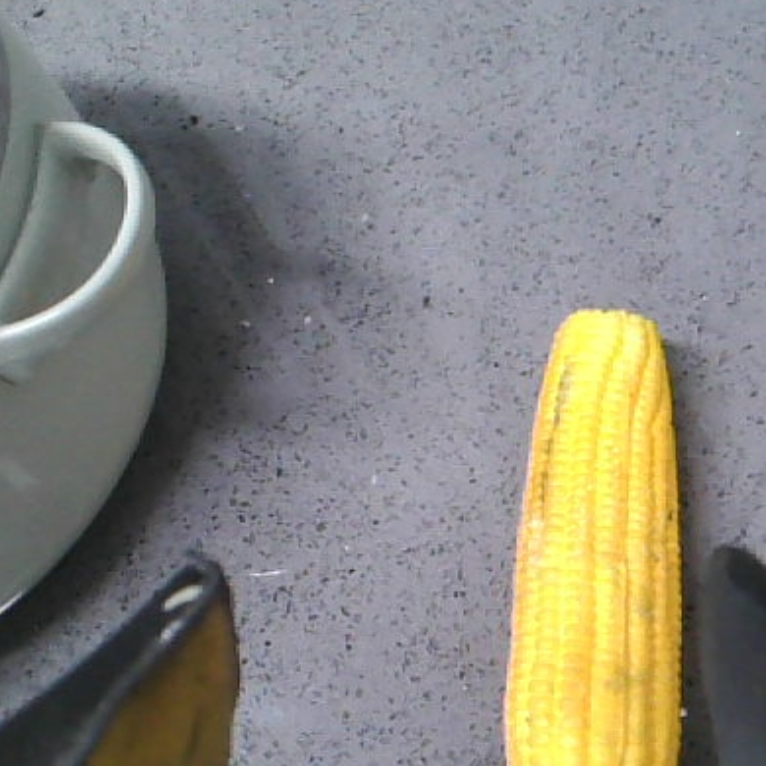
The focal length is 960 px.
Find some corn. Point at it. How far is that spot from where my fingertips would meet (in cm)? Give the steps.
Where the fingertips would meet: at (467, 621), depth ≈ 11.7 cm
Corn: at (596, 625), depth ≈ 27.2 cm
Ahead = object depth − fingertip depth = 27.2 − 11.7 = 15.5 cm
Right of the fingertips ≈ 3.7 cm
Down from the fingertips ≈ 4.3 cm
Total distance = √(ahead² + right² + down²) = √(15.5² + 3.7² + 4.3²) = 16.5 cm
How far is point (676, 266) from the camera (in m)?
0.379
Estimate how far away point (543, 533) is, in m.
0.291
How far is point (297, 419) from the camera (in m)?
0.366
